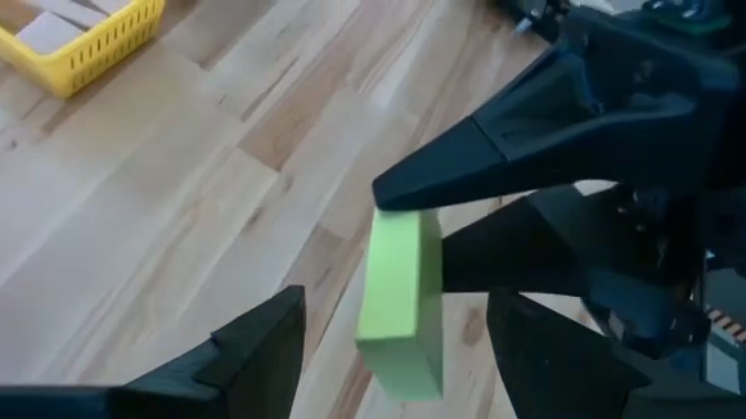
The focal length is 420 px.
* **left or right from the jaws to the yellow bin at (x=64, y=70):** left
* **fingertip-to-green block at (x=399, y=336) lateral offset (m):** left: 0.002
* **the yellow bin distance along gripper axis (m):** 0.176
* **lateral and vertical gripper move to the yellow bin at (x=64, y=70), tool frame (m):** left: 0.197 and up: 0.064
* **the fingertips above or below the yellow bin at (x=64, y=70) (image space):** below
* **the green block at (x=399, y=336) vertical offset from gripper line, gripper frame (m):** down: 0.006
